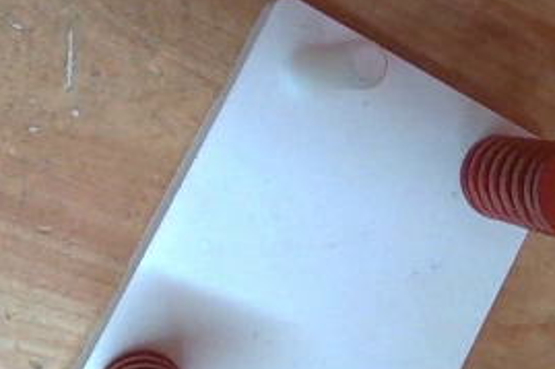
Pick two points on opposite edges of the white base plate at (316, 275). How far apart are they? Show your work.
Physical size ≈ 12.0 cm
Edges: (164, 202), (464, 354)
Apparent size = √((464 − 164)² + (354 − 202)²) = 336 px
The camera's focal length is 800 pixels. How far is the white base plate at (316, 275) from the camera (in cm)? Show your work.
Distance from the camera = focal length × physical size ÷ apparent size = 800 × 12.0 ÷ 336 = 28.6 cm
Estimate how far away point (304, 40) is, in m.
0.27
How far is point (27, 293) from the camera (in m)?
0.27
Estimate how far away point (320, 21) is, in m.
0.27
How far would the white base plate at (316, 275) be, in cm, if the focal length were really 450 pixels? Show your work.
Distance from the camera = focal length × physical size ÷ apparent size = 450 × 12.0 ÷ 336 = 16.1 cm
